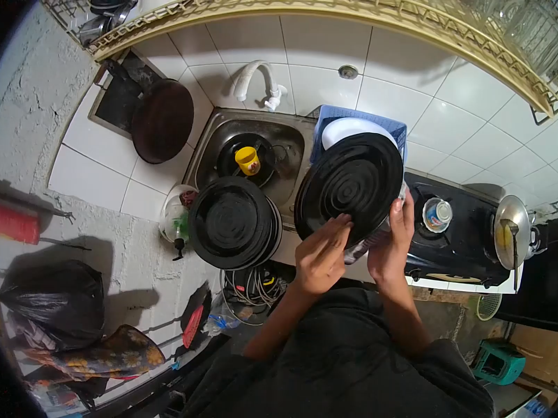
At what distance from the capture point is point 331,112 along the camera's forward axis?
0.633m

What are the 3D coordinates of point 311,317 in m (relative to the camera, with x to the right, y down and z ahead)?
(0.067, 0.238, 0.424)

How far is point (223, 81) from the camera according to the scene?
0.640 metres

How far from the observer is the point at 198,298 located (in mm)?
1011

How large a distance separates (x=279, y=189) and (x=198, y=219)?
38.1cm

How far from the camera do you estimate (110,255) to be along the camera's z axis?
1.587 ft

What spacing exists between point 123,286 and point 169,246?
0.892 feet

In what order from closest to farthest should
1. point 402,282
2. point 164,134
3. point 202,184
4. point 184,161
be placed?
point 402,282
point 164,134
point 184,161
point 202,184

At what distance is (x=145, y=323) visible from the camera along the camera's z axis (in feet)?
2.078

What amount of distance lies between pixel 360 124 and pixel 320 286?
19.56 inches

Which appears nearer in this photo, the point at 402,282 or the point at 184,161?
the point at 402,282

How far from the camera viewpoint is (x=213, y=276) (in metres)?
1.211

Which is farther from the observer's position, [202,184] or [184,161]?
[202,184]

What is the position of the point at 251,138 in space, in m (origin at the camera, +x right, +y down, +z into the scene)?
(-0.114, -0.278, 0.824)

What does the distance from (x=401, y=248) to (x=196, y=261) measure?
3.213 ft

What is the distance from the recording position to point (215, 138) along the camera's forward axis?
826mm

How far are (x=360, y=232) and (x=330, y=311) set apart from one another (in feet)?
0.733

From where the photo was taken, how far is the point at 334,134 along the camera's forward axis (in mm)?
572

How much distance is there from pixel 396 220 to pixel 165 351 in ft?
3.730

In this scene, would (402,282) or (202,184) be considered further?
(202,184)

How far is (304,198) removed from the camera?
41.3cm

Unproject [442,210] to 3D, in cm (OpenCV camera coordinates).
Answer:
(53.9, 1.0, 56.1)

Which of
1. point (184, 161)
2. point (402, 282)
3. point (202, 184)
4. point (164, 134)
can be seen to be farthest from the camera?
point (202, 184)
